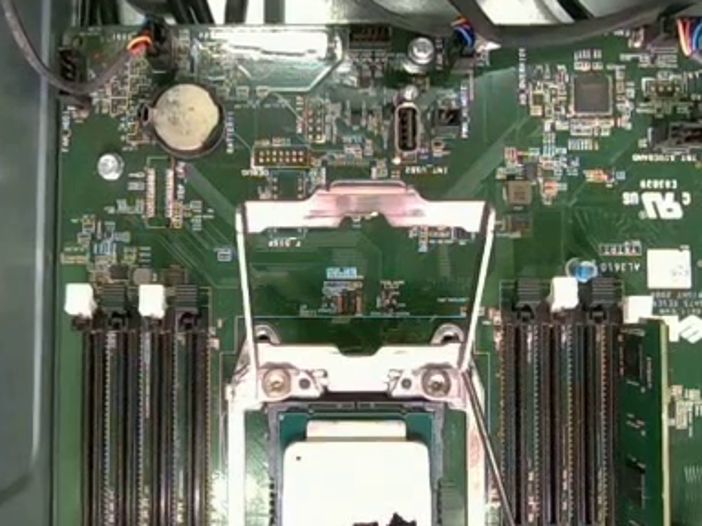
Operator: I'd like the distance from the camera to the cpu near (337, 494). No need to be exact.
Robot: 21cm.
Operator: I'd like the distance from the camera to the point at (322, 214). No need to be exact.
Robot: 17cm.
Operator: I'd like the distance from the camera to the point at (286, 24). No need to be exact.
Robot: 22cm.
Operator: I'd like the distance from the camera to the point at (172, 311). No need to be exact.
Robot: 20cm.
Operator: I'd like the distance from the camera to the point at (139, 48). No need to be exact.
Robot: 20cm.
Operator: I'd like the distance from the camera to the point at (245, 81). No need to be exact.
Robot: 22cm.
